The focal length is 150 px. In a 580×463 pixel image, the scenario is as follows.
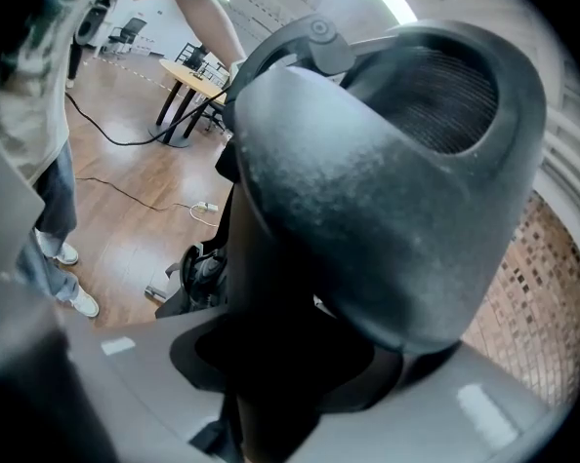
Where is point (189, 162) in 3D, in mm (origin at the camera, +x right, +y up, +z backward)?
(-1109, 770, -1355)

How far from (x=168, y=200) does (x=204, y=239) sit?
44.8cm

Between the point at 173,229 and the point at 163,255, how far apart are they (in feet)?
0.732

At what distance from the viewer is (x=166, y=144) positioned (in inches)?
46.48

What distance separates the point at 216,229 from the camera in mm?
1249

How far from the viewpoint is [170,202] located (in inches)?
38.91

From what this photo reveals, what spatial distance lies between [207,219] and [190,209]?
0.174 m

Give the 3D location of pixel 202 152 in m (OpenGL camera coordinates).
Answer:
(-1.136, 1.031, -1.612)

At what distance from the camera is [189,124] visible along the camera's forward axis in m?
1.366

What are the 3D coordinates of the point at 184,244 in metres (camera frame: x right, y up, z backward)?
(-0.781, -0.094, -0.945)

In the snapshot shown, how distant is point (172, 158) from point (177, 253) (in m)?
1.058

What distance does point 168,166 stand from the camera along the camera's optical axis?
1.108 metres

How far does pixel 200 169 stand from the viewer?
1.446 meters

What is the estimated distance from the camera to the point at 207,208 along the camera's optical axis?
4.147ft

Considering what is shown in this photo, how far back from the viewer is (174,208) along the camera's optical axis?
99.7cm

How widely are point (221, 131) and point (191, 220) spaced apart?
7.391 feet

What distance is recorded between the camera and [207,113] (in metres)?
2.015
